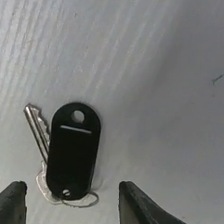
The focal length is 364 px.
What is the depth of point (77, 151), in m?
0.163
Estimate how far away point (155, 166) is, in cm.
16.1
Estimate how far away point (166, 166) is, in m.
0.160
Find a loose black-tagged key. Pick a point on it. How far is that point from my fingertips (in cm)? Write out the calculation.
Where the fingertips would meet: at (72, 188), depth ≈ 14.9 cm
Loose black-tagged key: at (70, 145), depth ≈ 16.2 cm
Ahead = object depth − fingertip depth = 16.2 − 14.9 = 1.3 cm
Right of the fingertips ≈ -0.1 cm
Down from the fingertips ≈ -1.8 cm
Total distance = √(ahead² + right² + down²) = √(1.3² + (-0.1)² + (-1.8)²) = 2.2 cm
